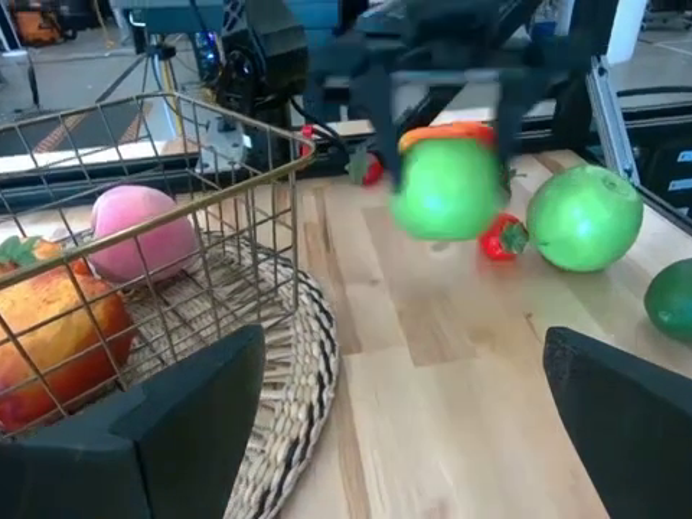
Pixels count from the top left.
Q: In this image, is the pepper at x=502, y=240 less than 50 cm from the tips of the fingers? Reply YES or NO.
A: YES.
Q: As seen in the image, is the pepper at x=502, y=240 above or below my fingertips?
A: Above.
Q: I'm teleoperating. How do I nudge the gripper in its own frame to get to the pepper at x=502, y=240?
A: Right: 9.9 cm / down: 5.4 cm / forward: 26.2 cm.
